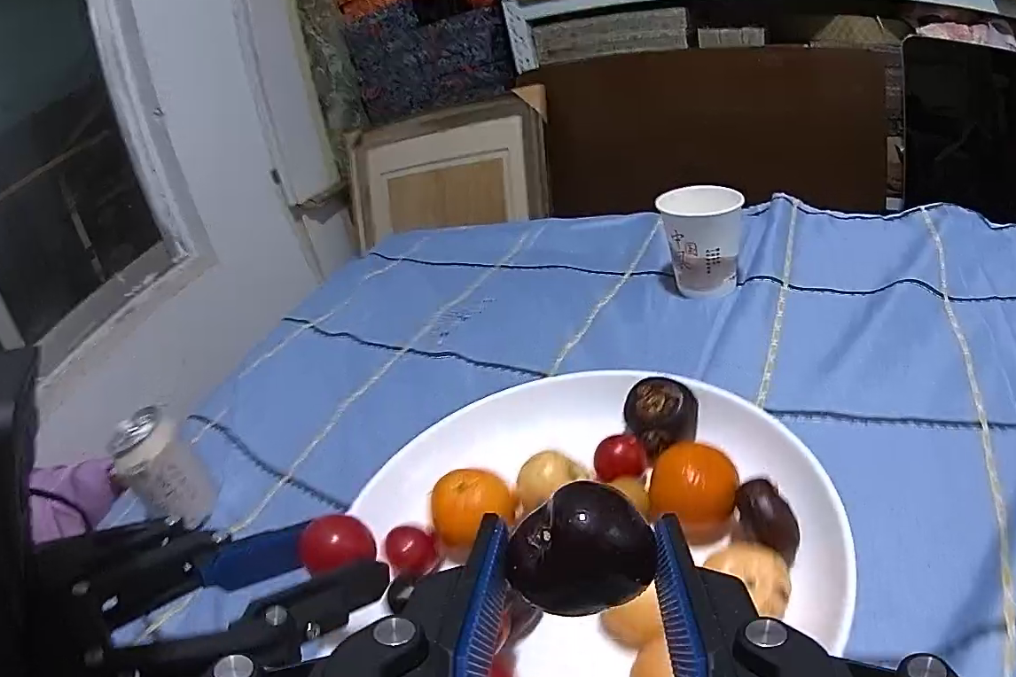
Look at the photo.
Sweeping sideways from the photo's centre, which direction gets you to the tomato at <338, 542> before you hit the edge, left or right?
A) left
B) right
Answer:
A) left
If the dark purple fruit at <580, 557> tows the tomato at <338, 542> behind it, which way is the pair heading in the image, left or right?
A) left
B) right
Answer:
B) right
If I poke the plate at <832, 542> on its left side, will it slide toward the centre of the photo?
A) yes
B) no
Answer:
B) no
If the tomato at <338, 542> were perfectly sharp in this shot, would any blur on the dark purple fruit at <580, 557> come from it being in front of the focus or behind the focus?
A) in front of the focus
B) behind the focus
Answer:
A) in front of the focus
